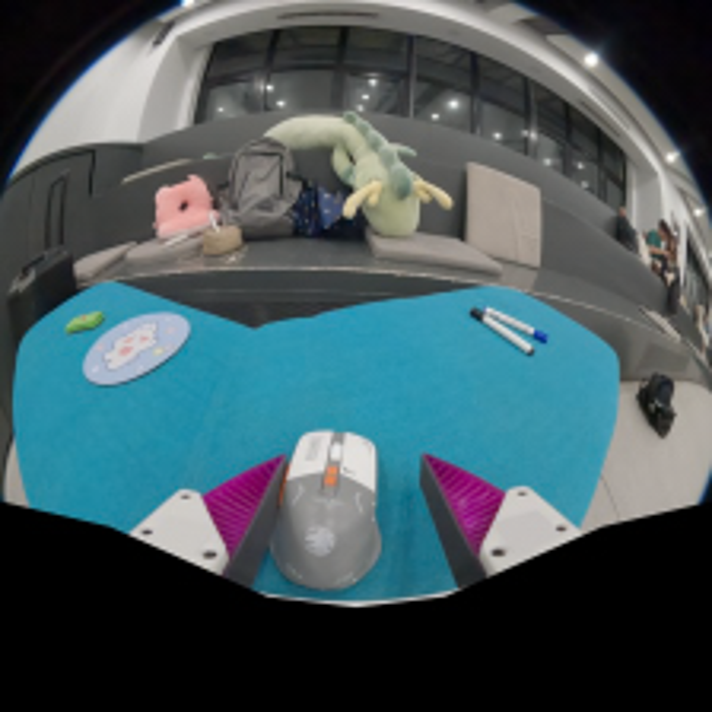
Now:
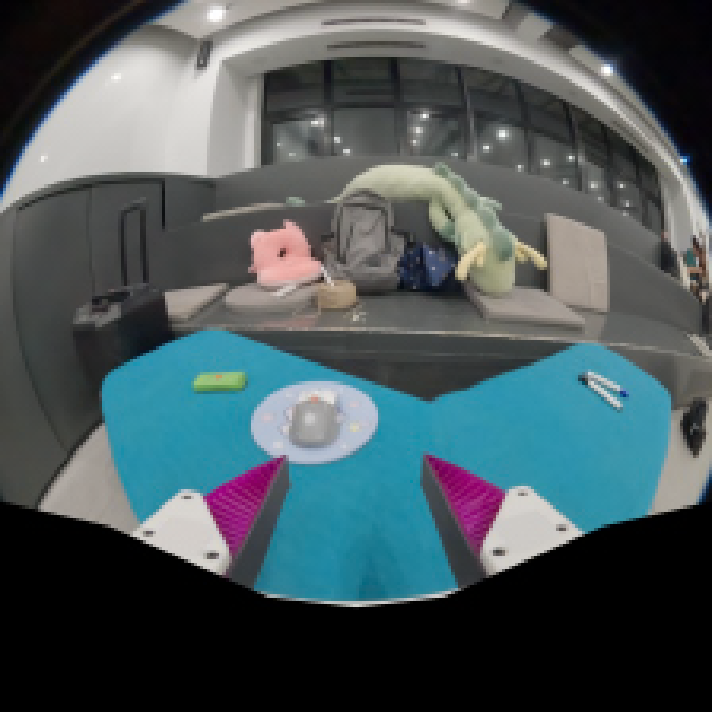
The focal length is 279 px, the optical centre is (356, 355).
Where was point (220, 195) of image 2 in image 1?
[146, 158]
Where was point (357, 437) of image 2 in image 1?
[155, 359]
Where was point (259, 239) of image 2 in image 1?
[162, 195]
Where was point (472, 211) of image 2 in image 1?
[374, 153]
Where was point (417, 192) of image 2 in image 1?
[322, 139]
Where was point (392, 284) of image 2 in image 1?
[283, 228]
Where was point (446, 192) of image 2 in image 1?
[350, 136]
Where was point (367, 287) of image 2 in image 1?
[256, 233]
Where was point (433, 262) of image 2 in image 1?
[328, 204]
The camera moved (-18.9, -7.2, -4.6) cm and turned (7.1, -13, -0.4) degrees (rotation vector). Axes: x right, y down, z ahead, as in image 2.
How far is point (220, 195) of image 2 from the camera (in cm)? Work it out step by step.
In image 1: (146, 158)
Lens distortion: too large to triangulate
Depth by eye ≈ 162.3 cm
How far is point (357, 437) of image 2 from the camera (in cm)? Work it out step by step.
In image 1: (155, 359)
Lens distortion: too large to triangulate
Depth by eye ≈ 38.2 cm
